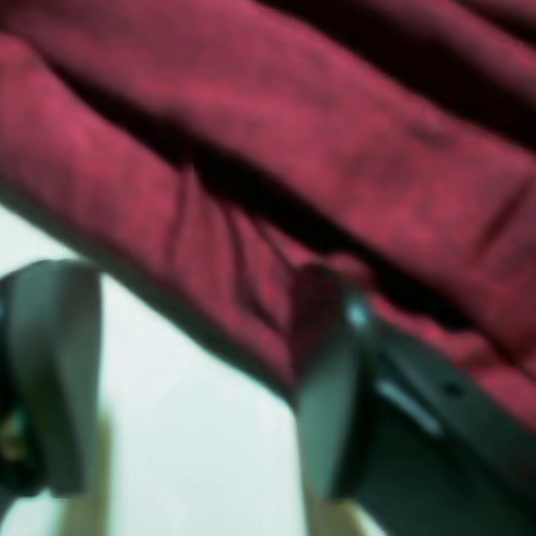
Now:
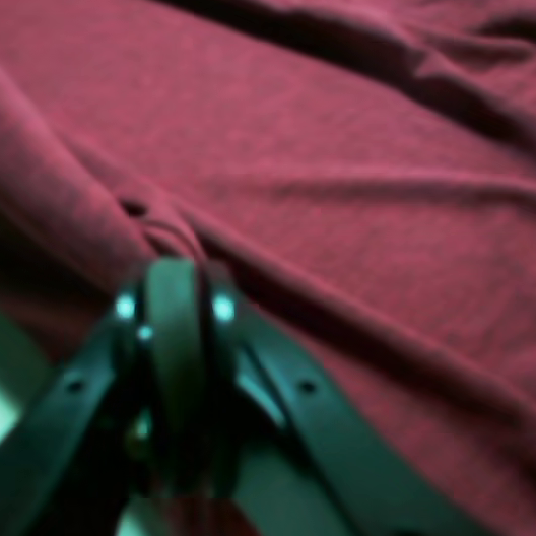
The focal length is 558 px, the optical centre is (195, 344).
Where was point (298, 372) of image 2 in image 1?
on the gripper
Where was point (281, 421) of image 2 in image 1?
on the gripper
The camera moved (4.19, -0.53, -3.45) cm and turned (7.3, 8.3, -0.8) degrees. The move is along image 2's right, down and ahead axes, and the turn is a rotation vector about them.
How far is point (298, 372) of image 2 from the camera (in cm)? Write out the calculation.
Same point in image 1: it moves with the camera, so can't triangulate
Depth by eye ≈ 8.6 cm
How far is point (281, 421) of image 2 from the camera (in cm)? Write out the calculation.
Same point in image 1: it moves with the camera, so can't triangulate
Depth by eye ≈ 7.8 cm
